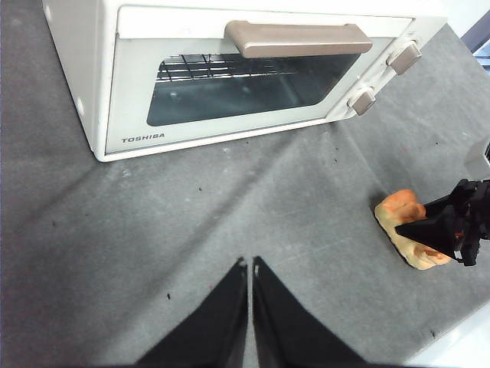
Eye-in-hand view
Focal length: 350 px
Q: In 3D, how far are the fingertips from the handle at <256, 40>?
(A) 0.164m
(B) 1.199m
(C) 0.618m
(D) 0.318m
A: (A)
